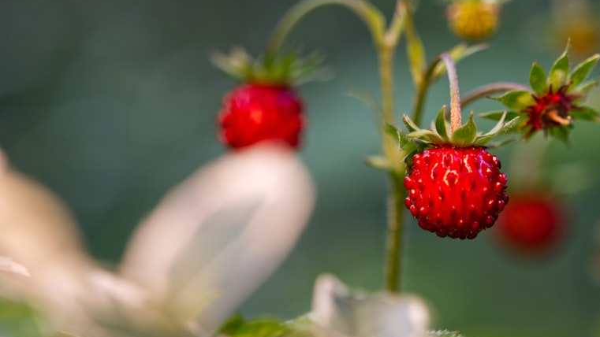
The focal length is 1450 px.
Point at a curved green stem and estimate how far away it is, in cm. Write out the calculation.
Pixel: (318, 2)
Opposite edges: (273, 29), (375, 8)
Size in the image = sqrt((375 - 273)**2 + (29 - 8)**2) = 104 px
Actual size ~ 1.2 cm
Depth = focal length * actual size / size in the image = 1450 * 1.2 / 104 = 16.7 cm
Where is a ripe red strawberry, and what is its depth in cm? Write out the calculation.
Pixel: (456, 190)
Opposite edges: (404, 185), (508, 194)
Size in the image = sqrt((508 - 404)**2 + (194 - 185)**2) = 104 px
Actual size ~ 1.1 cm
Depth = focal length * actual size / size in the image = 1450 * 1.1 / 104 = 15.3 cm
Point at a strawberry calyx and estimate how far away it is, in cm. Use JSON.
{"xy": [553, 98], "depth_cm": 15.6}
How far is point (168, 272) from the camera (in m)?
0.12
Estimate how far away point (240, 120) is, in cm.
19.1
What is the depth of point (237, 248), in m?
0.12
